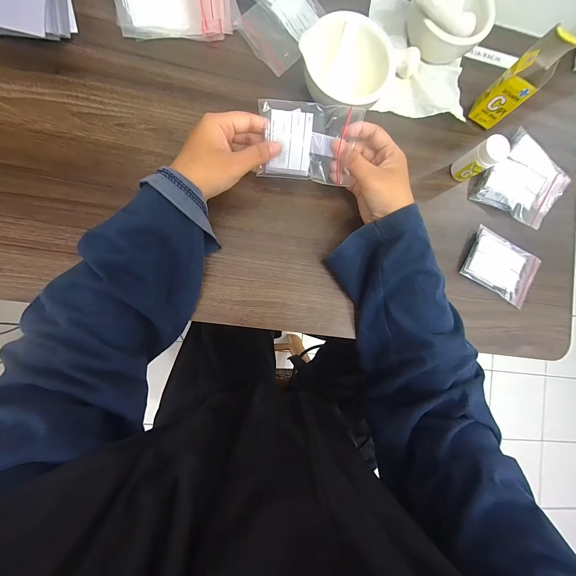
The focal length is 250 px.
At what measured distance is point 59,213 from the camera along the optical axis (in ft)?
0.843

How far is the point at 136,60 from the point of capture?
278mm

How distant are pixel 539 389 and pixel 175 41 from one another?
71.49 inches

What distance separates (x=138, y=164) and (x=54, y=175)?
8.0 cm

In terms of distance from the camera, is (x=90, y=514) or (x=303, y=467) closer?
(x=90, y=514)

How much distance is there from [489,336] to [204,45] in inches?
19.28

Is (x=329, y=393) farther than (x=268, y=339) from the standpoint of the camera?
No

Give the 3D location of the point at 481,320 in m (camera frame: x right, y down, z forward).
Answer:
(0.248, 0.042, 0.326)

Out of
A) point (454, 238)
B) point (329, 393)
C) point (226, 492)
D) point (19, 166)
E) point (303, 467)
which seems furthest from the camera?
point (329, 393)

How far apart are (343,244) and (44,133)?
322 mm

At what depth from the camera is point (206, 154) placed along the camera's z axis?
0.219 metres

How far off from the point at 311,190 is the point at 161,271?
189 mm

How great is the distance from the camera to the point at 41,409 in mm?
176

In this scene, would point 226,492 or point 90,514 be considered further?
point 226,492

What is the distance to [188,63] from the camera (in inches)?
11.25

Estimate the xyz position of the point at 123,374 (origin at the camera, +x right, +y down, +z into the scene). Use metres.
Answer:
(-0.148, 0.078, 0.229)

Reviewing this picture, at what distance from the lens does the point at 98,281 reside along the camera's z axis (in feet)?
0.657

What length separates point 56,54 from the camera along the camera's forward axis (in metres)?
0.263

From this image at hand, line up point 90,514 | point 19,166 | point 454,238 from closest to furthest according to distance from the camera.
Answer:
point 90,514 < point 19,166 < point 454,238

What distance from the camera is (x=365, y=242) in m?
0.273

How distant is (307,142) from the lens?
0.798ft

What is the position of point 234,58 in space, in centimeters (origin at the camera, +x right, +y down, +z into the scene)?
(-6.2, -26.7, 29.5)

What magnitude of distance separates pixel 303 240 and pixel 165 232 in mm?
145
